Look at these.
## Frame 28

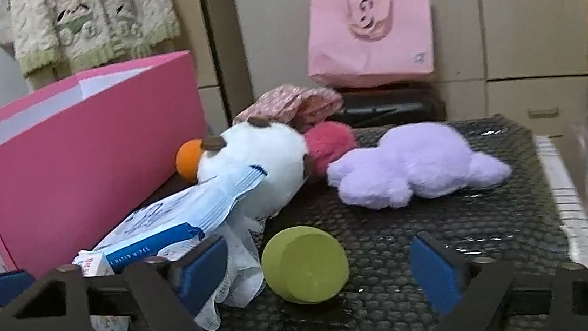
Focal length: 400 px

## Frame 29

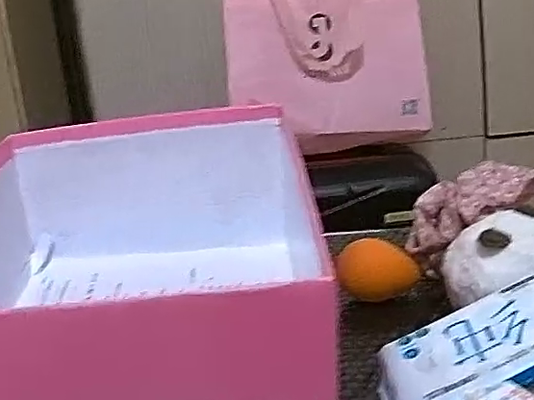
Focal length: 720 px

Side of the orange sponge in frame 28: left.
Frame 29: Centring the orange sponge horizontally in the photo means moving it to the left.
